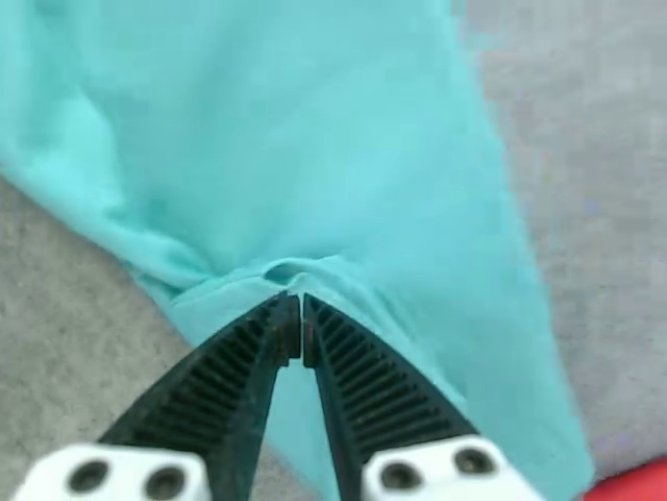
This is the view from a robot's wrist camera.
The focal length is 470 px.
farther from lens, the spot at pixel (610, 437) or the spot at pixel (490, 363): the spot at pixel (610, 437)
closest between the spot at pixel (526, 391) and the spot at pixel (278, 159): the spot at pixel (278, 159)
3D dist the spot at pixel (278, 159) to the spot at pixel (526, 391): 13 centimeters
